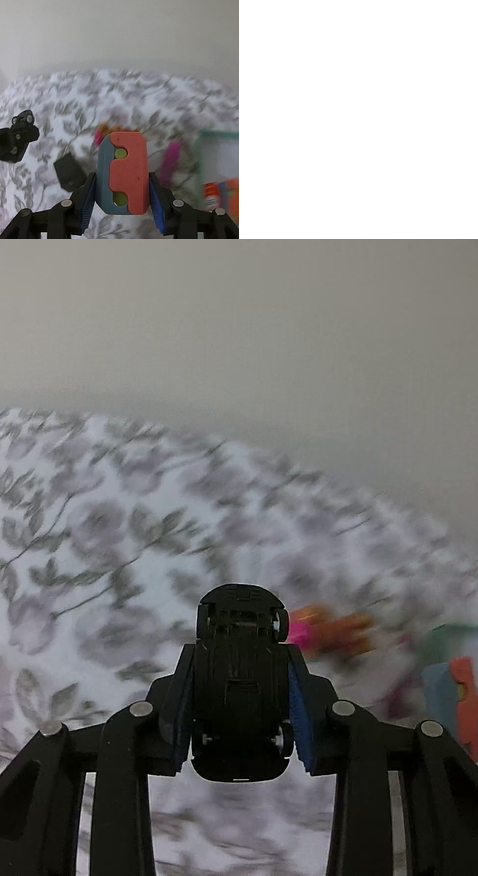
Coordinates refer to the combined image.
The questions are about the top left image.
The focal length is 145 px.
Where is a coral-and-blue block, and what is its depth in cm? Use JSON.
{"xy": [125, 172], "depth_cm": 10.8}
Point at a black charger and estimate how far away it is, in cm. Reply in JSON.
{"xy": [68, 172], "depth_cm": 20.0}
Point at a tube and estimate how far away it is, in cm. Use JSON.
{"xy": [211, 196], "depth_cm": 15.0}
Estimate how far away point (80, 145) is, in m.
0.26
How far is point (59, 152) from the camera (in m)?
0.26
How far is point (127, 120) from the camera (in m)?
0.28
